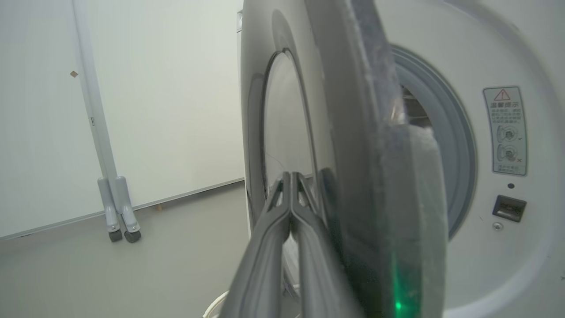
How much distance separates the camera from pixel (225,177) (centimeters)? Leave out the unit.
125.2
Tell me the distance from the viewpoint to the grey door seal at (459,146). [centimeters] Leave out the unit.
19.6
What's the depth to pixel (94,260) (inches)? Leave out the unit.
29.4
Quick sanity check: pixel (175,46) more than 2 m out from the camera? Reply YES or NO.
NO.
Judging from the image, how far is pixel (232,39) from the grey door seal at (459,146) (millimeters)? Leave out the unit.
1105
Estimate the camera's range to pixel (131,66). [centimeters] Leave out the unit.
85.6
